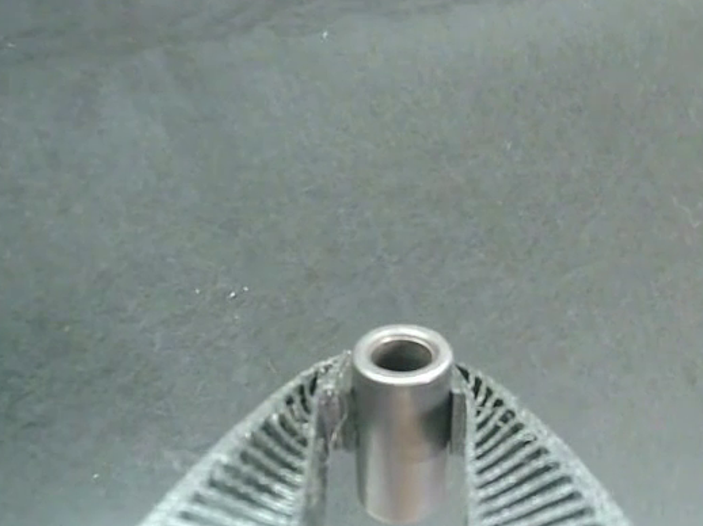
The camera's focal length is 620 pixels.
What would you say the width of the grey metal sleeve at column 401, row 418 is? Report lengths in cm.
1.9 centimetres
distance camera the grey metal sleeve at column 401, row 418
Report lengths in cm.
12.0 centimetres
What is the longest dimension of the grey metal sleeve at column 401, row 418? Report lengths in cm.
4.3 centimetres
